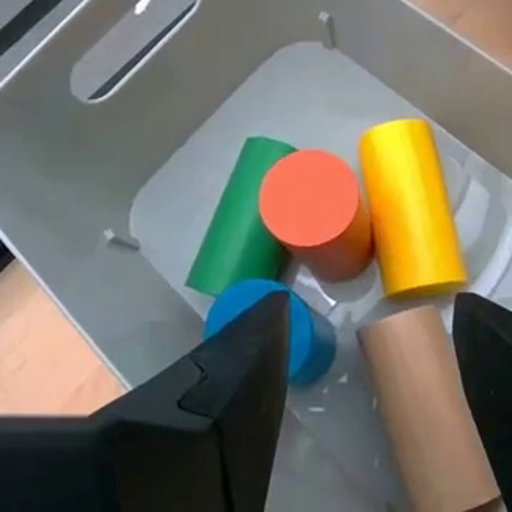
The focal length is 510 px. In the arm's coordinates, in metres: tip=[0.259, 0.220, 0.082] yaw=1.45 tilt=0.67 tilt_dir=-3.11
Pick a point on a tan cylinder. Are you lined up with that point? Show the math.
Tan cylinder: pixel (423, 404)
Going straight down, the gripper lands at: (378, 348)
Error right in the image ≈ 0.013 m
Error up in the image ≈ -0.018 m
Image right, in the arm's axes = (cos(yaw), sin(yaw)) = (cos(1.45), sin(1.45)) = (0.121, 0.993)
Image up, in the arm's axes = (-sin(yaw), cos(yaw)) = (-0.993, 0.121)
Move = error right × image right + error up × image up = 0.013 × (0.121, 0.993) + (-0.018) × (-0.993, 0.121) = (0.019, 0.011) m
Goal = tip + move = (0.259, 0.220) + (0.019, 0.011) = (0.278, 0.231) m
Distance to move = √(0.019² + 0.011²) = 0.022 m
Lined up (within 0.02 m)? 0.022 ≥ 0.02, so no
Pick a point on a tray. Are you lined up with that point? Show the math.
Tray: pixel (24, 153)
Going straight down, the gripper lands at: (378, 348)
Error right in the image ≈ -0.114 m
Error up in the image ≈ 0.061 m
Image right, in the arm's axes = (cos(yaw), sin(yaw)) = (cos(1.45), sin(1.45)) = (0.121, 0.993)
Image up, in the arm's axes = (-sin(yaw), cos(yaw)) = (-0.993, 0.121)
Move = error right × image right + error up × image up = -0.114 × (0.121, 0.993) + 0.061 × (-0.993, 0.121) = (-0.074, -0.106) m
Goal = tip + move = (0.259, 0.220) + (-0.074, -0.106) = (0.185, 0.114) m
Distance to move = √((-0.074)² + (-0.106)²) = 0.129 m
Lined up (within 0.02 m)? 0.129 ≥ 0.02, so no
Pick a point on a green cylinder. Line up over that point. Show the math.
Green cylinder: pixel (230, 226)
Going straight down, the gripper lands at: (378, 348)
Error right in the image ≈ -0.053 m
Error up in the image ≈ 0.044 m
Image right, in the arm's axes = (cos(yaw), sin(yaw)) = (cos(1.45), sin(1.45)) = (0.121, 0.993)
Image up, in the arm's axes = (-sin(yaw), cos(yaw)) = (-0.993, 0.121)
Move = error right × image right + error up × image up = -0.053 × (0.121, 0.993) + 0.044 × (-0.993, 0.121) = (-0.050, -0.047) m
Goal = tip + move = (0.259, 0.220) + (-0.050, -0.047) = (0.209, 0.173) m
Distance to move = √((-0.050)² + (-0.047)²) = 0.069 m
Lined up before moving (within 0.02 m)? 0.069 ≥ 0.02, so no
